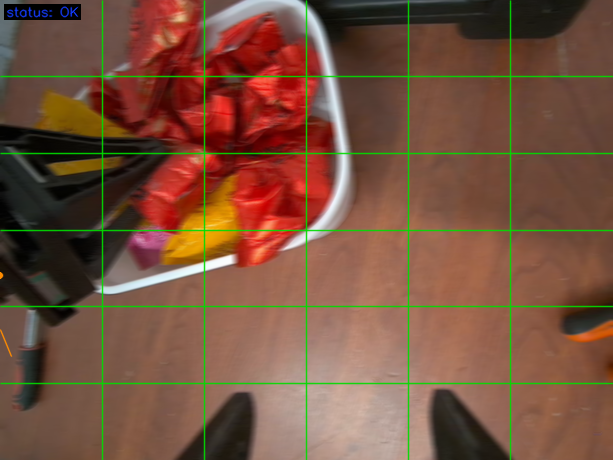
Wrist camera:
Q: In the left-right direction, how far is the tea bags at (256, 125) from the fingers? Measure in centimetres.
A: left 6.3
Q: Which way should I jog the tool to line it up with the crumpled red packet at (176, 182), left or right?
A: left
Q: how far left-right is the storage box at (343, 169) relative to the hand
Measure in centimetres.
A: left 0.3
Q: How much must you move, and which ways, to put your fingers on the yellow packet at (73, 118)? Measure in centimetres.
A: left 19.4, up 7.2, forward 15.7
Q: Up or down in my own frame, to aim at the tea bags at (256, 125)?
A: up
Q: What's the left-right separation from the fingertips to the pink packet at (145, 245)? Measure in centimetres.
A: left 18.0
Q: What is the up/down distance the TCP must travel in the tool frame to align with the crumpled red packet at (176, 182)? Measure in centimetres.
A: up 3.9
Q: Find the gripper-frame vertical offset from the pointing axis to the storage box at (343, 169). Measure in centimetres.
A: up 4.8
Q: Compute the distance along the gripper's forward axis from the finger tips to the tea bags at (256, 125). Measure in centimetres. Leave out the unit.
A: 15.3
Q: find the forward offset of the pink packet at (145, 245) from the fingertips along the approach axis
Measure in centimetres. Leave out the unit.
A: 16.8
